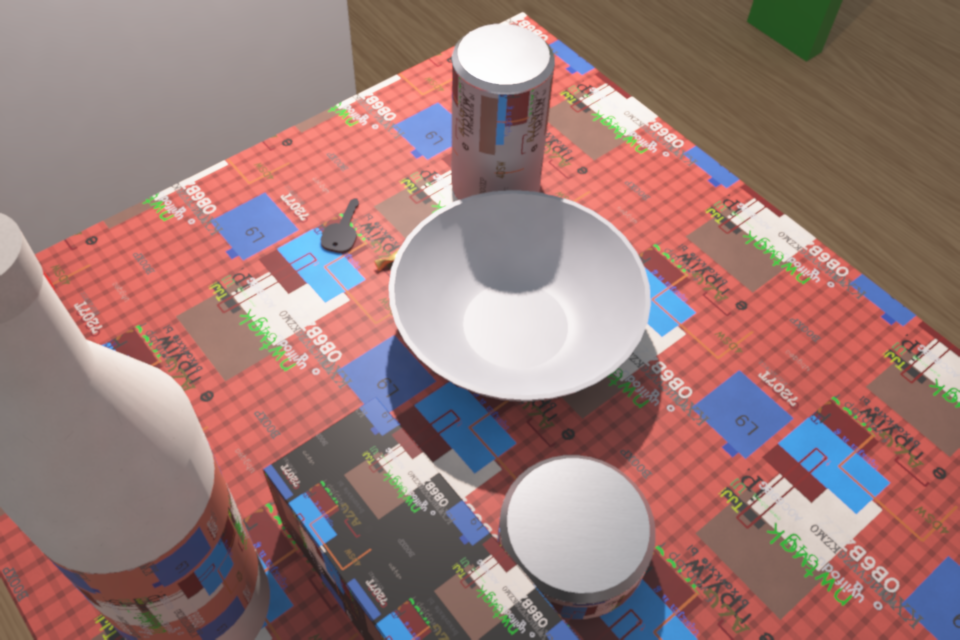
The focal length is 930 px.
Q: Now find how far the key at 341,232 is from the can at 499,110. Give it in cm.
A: 14.8
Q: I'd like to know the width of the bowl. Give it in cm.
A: 16.2
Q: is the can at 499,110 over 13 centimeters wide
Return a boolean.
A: False
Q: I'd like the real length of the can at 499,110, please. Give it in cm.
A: 10.9
